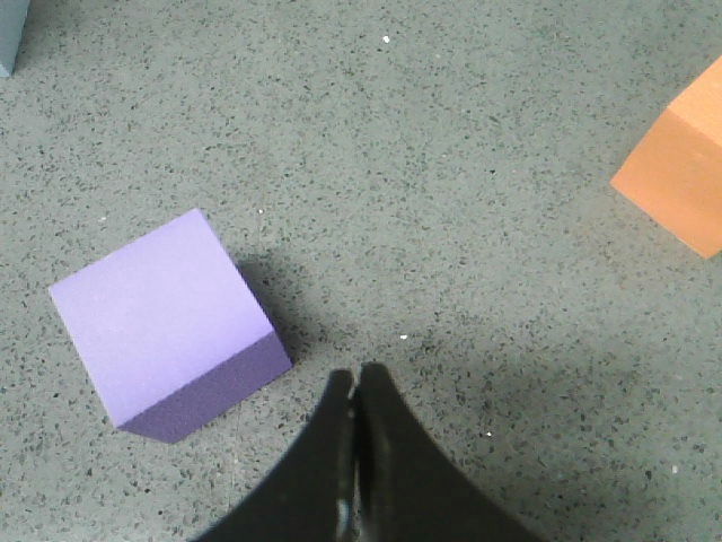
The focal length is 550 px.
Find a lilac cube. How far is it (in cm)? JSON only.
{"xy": [174, 338], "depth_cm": 19.6}
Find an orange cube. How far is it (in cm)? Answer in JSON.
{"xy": [670, 175], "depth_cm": 25.5}
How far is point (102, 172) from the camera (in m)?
0.291
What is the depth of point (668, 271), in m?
0.269
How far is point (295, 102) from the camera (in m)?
0.309
